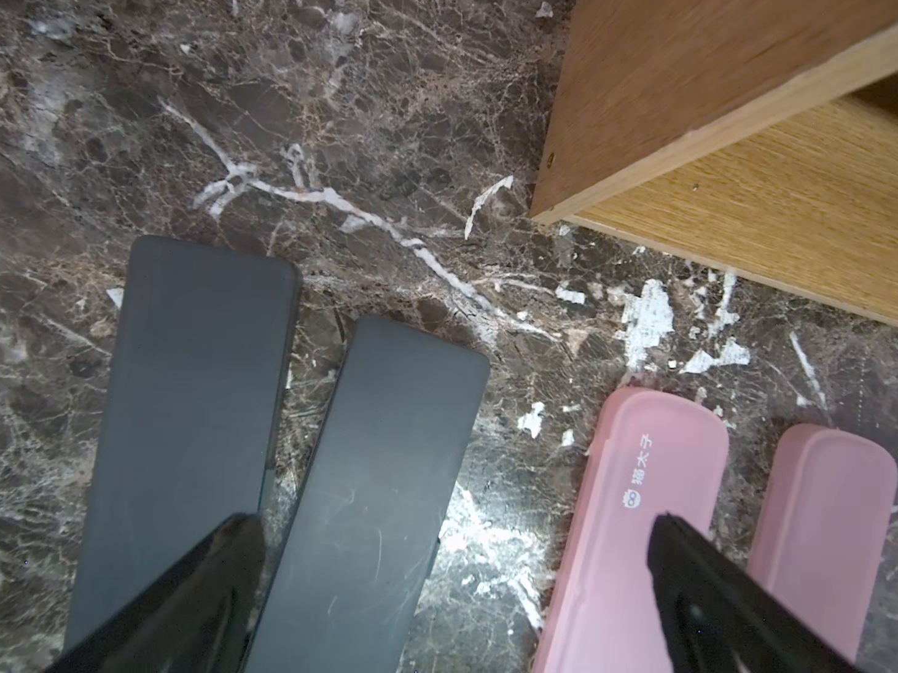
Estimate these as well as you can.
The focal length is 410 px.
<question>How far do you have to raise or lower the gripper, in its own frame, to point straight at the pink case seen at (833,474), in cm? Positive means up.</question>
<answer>-10.9</answer>
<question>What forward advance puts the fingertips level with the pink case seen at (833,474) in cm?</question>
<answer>11.4</answer>
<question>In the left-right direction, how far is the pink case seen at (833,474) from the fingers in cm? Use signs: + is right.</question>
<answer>22.7</answer>
